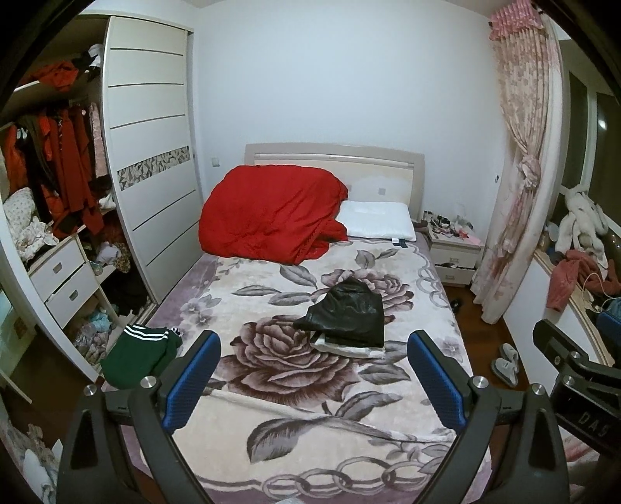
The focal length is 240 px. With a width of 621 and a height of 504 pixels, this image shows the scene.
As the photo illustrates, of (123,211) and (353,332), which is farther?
(123,211)

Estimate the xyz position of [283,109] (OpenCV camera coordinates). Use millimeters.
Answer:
(-214, -1145, 1508)

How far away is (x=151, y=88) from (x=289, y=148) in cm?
117.5

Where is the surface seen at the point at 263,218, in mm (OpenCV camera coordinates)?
(-278, -245, 1320)

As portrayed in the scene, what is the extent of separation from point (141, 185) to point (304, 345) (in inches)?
56.76

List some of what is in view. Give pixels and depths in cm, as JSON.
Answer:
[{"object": "bed", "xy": [271, 457], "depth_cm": 47.8}]

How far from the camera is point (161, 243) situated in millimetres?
1535

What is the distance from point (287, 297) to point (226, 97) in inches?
64.88

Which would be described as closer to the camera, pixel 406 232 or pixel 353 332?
pixel 353 332

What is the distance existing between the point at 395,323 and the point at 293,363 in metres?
0.449

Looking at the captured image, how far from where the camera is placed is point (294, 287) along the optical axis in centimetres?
110.8

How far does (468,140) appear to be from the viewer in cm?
137.3

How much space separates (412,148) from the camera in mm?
1513

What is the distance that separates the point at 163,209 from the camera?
151.2 cm

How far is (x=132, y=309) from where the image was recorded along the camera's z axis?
138.0 centimetres

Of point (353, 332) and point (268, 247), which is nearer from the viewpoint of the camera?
point (353, 332)

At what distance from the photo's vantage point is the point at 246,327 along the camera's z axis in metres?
0.889

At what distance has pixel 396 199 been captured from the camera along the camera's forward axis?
167.3 centimetres
